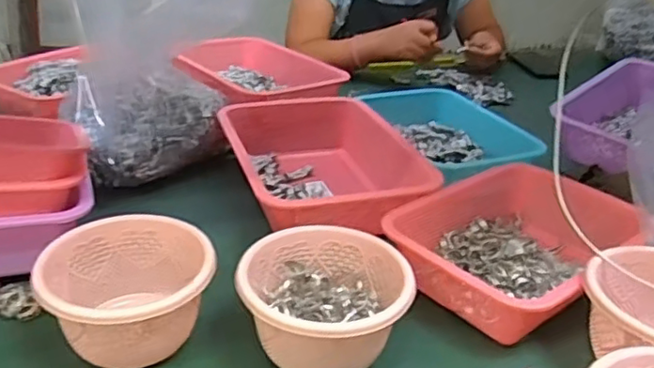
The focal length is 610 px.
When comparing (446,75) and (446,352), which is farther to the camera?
(446,75)

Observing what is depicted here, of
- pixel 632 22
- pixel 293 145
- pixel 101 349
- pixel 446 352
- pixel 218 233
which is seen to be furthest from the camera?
pixel 632 22

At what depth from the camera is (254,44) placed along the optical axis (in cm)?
123.0

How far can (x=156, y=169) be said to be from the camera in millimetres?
827

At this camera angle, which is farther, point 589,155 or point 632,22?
point 632,22

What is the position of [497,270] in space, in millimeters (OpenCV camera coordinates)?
(179, 91, 650)

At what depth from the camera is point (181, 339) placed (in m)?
0.53

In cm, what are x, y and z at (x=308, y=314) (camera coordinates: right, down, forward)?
(-1.7, 11.8, 55.7)

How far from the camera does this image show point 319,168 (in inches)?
37.48

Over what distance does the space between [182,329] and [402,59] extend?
2.664 feet

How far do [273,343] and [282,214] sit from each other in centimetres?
19.7

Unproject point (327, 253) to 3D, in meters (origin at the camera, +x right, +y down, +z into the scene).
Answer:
(0.000, 0.068, 0.603)

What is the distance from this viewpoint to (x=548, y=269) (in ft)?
2.21

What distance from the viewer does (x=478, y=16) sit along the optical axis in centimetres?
146.4

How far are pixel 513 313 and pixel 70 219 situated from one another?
0.45 meters

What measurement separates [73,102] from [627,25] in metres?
1.19

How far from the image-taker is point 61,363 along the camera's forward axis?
52.7cm

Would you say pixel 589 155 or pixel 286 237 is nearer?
pixel 286 237

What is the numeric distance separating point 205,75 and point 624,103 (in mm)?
694

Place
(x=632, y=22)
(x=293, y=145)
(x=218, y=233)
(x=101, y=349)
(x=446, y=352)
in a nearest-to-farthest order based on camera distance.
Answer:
(x=101, y=349) → (x=446, y=352) → (x=218, y=233) → (x=293, y=145) → (x=632, y=22)

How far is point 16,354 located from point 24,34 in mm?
1345

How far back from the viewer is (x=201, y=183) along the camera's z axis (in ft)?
2.83

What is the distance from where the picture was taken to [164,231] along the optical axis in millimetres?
589
